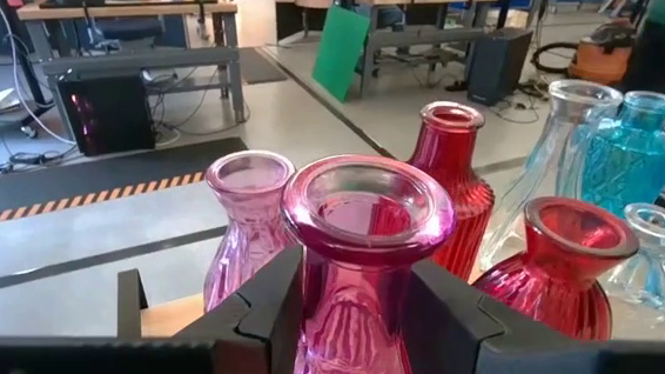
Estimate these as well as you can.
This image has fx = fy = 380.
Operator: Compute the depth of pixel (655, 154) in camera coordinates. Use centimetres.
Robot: 26.4cm
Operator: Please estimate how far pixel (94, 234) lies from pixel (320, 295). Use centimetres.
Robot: 204.5cm
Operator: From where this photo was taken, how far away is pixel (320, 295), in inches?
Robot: 3.4in
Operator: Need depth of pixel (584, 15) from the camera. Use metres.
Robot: 5.196m
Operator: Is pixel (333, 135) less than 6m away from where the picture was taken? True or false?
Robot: true
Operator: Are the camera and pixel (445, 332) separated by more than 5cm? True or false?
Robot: true
